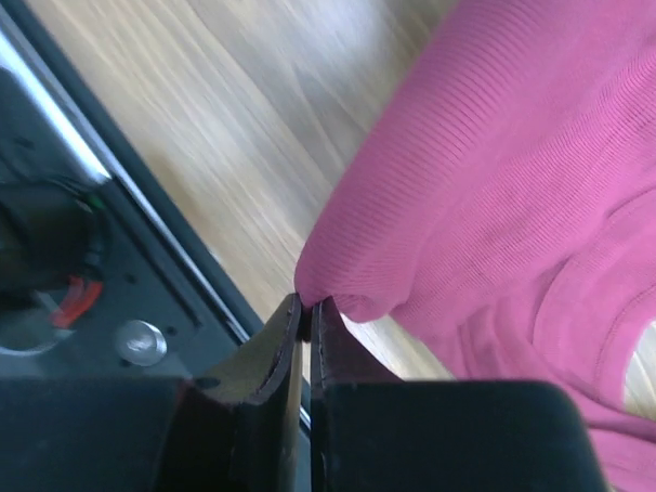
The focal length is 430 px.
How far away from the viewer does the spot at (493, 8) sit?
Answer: about 143 mm
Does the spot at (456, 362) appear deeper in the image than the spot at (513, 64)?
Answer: yes
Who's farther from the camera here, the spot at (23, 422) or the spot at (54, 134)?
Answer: the spot at (54, 134)
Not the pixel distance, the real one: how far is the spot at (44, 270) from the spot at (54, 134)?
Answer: about 93 mm
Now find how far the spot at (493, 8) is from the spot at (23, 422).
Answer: about 165 mm
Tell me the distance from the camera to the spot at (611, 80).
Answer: about 195 mm
